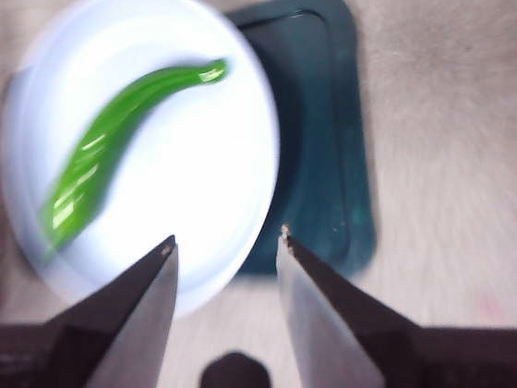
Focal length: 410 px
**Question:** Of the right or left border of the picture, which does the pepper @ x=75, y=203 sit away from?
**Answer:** right

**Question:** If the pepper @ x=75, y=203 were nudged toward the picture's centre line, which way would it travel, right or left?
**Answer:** right

